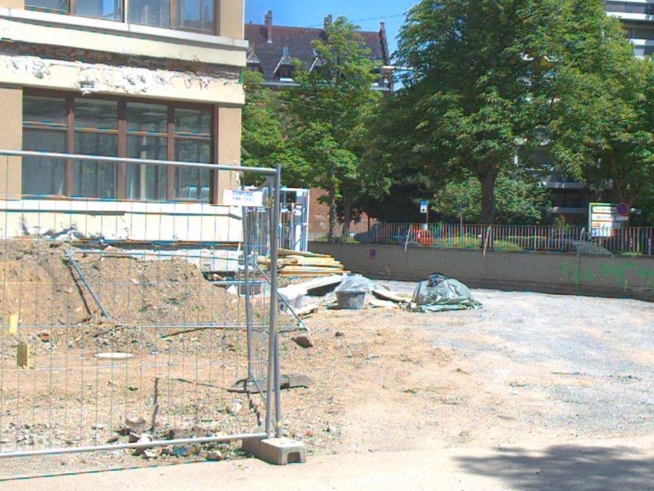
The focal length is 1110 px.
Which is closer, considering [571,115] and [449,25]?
[571,115]

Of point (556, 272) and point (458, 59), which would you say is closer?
point (556, 272)

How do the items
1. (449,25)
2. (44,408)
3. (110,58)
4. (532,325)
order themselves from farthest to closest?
(449,25) > (110,58) > (532,325) > (44,408)

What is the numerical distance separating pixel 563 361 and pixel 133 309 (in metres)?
6.32

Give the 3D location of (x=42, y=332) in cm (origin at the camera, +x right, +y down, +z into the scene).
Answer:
(-380, 111, 1522)

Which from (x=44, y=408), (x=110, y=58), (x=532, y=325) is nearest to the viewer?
(x=44, y=408)

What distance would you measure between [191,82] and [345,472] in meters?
22.6

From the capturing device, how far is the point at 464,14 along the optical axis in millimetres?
38512

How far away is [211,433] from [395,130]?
103 feet

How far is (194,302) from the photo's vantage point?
17091mm

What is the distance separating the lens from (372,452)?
8251 millimetres

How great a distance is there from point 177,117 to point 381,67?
21.4m

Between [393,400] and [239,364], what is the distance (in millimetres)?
3032

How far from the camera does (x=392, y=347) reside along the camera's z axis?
15.7 metres

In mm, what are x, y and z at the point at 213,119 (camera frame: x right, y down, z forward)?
(-2976, -3191, 29662)

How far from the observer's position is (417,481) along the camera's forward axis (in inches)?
286

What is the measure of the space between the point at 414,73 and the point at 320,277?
11.5 meters

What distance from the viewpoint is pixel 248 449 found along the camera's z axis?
8205mm

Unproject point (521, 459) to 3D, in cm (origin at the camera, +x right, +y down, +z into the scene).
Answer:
(141, 148, 797)

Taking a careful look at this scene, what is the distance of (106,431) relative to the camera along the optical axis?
29.1 ft

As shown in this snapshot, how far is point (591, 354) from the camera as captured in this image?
612 inches

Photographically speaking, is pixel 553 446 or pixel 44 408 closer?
pixel 553 446

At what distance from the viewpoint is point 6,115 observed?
86.8 feet
